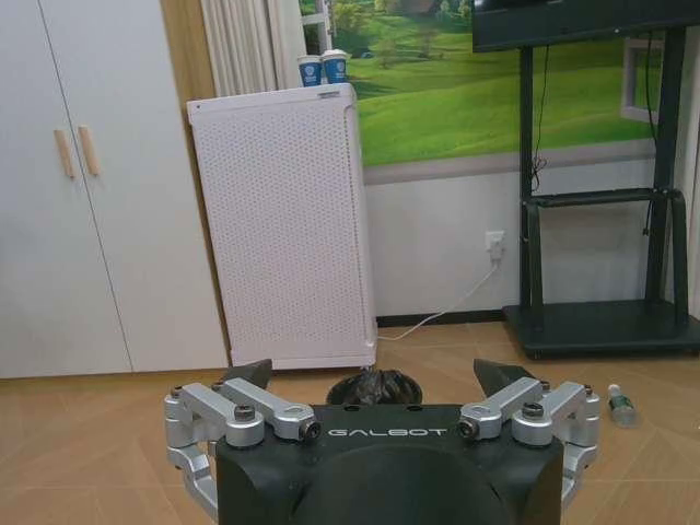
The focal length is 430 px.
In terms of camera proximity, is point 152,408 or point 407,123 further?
point 407,123

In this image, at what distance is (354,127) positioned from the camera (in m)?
1.447

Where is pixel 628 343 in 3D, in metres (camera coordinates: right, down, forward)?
(1.015, 0.270, 1.569)

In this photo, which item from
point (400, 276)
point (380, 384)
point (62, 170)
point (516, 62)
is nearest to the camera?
point (380, 384)

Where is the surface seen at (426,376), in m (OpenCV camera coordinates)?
(0.285, 0.407, 1.645)

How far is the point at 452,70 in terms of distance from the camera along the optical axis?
1.795m

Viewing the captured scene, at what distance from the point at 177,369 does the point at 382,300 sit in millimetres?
959

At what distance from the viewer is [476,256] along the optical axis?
2001mm

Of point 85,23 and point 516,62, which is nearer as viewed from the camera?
point 85,23

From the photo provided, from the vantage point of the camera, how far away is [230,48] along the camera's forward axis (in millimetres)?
1718

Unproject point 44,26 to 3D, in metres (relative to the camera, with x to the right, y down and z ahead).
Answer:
(-1.016, -0.808, 1.418)

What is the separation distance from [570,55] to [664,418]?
139.7 cm

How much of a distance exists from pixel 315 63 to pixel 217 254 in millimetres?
763

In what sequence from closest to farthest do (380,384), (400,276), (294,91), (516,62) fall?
(380,384)
(294,91)
(516,62)
(400,276)

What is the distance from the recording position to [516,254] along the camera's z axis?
1980 millimetres

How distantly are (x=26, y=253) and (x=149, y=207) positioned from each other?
551 millimetres

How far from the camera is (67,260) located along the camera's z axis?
164.3 cm

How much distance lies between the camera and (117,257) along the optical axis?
162.0cm

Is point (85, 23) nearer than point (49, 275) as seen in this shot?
Yes

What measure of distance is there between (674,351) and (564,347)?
0.444 metres

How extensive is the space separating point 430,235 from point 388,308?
41.1cm

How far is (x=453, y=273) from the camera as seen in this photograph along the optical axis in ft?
6.675

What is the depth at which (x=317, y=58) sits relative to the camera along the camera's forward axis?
149.9 cm
